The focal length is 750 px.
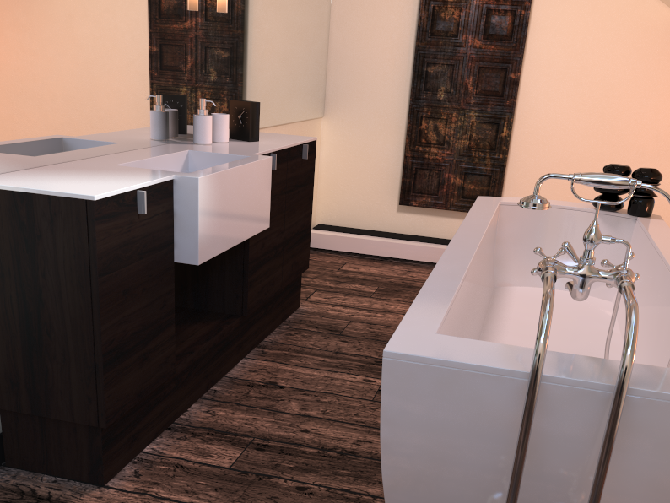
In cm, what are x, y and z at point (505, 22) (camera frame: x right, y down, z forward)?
(100, -134, 447)

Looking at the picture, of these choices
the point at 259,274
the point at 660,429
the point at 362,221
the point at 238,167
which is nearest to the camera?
the point at 660,429

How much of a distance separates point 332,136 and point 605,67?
172 centimetres

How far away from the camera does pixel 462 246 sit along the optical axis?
8.00 feet

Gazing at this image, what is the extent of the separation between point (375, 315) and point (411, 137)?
4.89 ft

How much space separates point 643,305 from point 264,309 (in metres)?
1.55

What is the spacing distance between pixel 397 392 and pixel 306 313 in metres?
2.19

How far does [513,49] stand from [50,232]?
3335 millimetres

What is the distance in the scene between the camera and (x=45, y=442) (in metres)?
2.14

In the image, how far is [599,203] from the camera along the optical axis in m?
1.58

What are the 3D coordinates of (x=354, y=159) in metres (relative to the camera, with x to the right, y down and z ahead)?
(0.13, -0.60, 4.97)

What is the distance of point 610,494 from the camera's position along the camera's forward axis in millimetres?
1526

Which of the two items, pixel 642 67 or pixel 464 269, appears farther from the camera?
pixel 642 67

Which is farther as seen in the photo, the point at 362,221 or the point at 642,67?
the point at 362,221

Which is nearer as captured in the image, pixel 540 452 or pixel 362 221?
pixel 540 452

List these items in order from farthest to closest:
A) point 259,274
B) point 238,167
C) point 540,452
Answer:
point 259,274, point 238,167, point 540,452

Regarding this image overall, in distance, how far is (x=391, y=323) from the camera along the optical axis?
3.63 metres

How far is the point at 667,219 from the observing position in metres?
4.53

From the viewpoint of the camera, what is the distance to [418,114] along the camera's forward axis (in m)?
4.74

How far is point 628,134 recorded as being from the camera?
4474 mm

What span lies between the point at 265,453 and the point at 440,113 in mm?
2906

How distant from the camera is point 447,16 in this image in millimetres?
4549

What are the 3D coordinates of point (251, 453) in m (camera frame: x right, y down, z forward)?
(-0.27, 0.64, 2.36)
